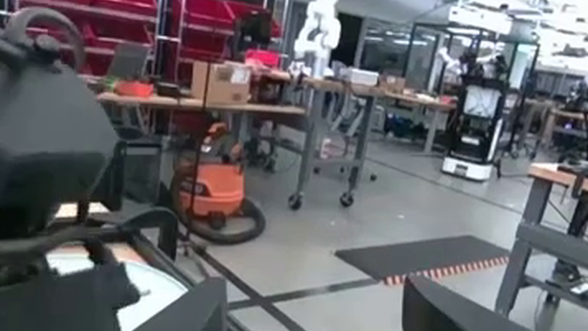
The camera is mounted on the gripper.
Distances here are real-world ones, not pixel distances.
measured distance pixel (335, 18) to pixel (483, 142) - 277 cm
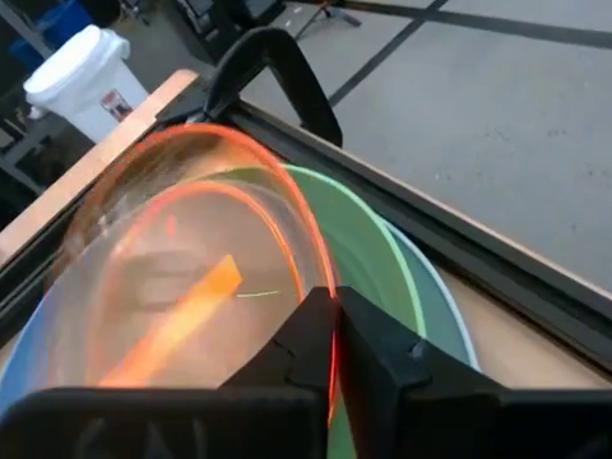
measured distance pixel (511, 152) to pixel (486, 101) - 24 cm
